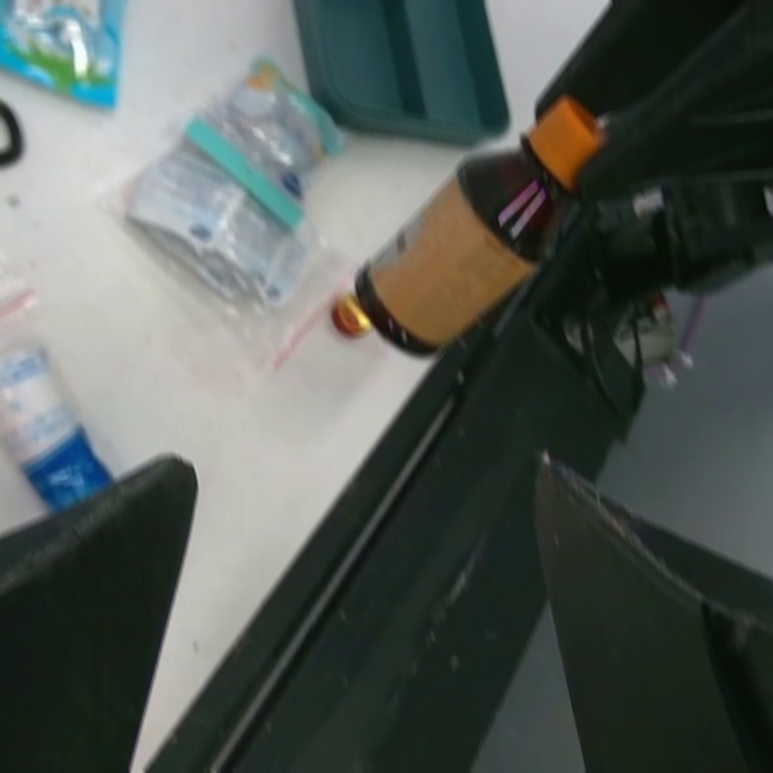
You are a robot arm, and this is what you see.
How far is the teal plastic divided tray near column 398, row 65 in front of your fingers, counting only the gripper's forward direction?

39.9 cm

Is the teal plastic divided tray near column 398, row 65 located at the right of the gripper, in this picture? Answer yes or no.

yes

